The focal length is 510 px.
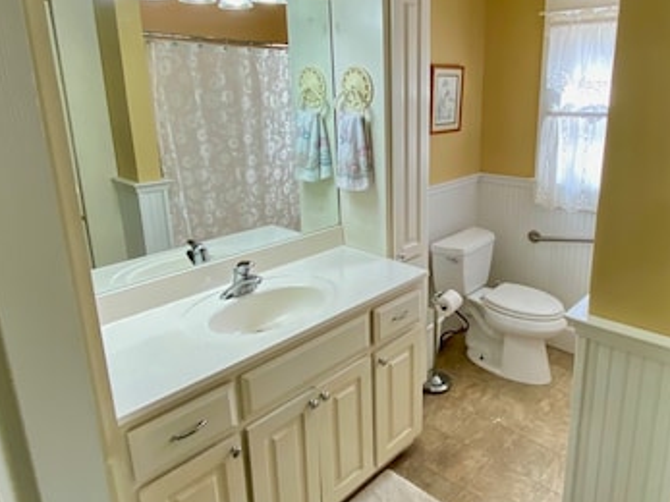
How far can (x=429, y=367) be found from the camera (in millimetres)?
2687

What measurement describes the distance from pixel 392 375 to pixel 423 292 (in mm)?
333

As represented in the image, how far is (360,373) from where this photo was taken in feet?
5.94

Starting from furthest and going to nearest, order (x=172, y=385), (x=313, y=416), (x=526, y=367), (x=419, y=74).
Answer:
1. (x=526, y=367)
2. (x=419, y=74)
3. (x=313, y=416)
4. (x=172, y=385)

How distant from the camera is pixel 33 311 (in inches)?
25.9

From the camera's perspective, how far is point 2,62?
1.92 feet

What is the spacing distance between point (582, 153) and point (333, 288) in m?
1.65

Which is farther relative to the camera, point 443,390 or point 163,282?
point 443,390

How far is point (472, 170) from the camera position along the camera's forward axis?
306cm

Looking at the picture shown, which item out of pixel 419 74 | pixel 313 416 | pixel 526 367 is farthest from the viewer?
pixel 526 367

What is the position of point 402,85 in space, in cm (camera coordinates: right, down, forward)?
(29, -68, 201)

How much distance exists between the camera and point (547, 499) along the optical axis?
1896 millimetres

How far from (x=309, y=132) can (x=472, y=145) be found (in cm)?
129

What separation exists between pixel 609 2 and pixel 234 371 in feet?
7.76

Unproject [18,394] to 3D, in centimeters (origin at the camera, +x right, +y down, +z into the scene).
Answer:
(-34, 16, 66)

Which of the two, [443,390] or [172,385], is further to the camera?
[443,390]

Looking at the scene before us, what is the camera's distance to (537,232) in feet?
9.45

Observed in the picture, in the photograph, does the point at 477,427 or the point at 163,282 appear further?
the point at 477,427

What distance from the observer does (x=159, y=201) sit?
6.02 ft

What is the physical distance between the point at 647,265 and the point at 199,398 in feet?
3.76

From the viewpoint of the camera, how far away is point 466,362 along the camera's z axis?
113 inches

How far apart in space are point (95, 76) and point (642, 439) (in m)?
1.81

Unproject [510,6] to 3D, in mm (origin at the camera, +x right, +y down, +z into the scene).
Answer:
(1018, -1405, 2669)
